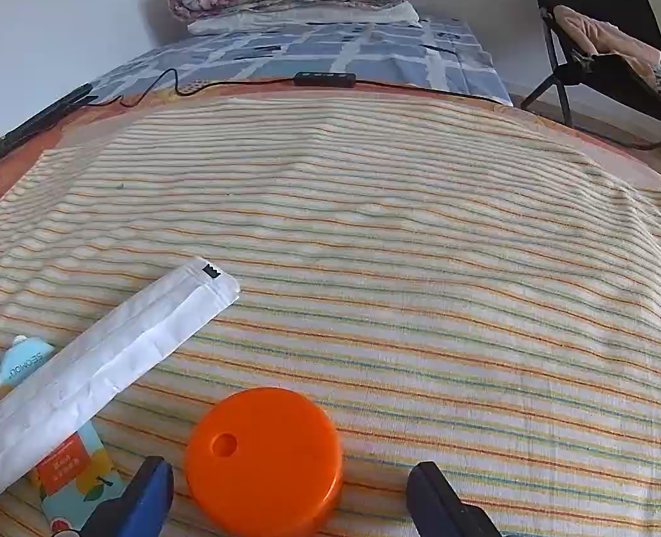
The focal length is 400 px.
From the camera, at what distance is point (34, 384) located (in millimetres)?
115

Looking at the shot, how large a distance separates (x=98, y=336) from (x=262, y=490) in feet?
0.294

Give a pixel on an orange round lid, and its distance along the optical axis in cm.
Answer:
(266, 462), 9.6 cm

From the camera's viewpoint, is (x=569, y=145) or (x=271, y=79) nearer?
(x=569, y=145)

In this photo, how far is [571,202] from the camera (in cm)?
21.9

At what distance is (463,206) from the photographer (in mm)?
210

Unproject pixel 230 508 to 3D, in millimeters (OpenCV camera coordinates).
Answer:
(-25, 62, 86)

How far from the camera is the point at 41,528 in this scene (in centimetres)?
9.1

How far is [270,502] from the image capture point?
88 millimetres

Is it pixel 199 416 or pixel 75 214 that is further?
pixel 75 214

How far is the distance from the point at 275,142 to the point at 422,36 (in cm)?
79.6

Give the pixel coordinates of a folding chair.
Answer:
[605,12]

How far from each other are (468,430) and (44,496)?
156 millimetres

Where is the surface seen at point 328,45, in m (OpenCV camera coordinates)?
(0.009, -0.461, 0.719)

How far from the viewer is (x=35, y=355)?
0.446 ft

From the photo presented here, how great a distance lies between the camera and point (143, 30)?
3.414 ft

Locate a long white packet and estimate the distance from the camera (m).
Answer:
(102, 373), 0.121 m

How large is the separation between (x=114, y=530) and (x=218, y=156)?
0.242 meters

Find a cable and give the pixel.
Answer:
(246, 82)

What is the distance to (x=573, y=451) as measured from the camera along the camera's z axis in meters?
0.114

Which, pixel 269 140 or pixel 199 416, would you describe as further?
pixel 269 140
